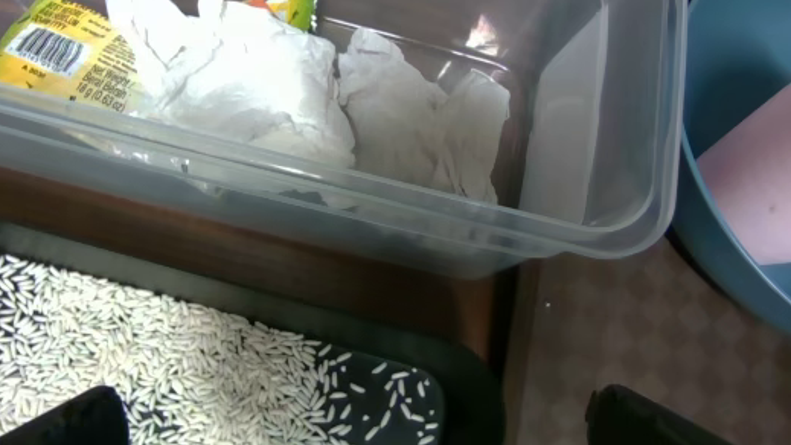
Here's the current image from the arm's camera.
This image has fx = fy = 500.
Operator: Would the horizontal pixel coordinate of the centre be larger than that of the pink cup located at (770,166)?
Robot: no
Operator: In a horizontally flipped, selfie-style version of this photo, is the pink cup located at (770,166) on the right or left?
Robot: left
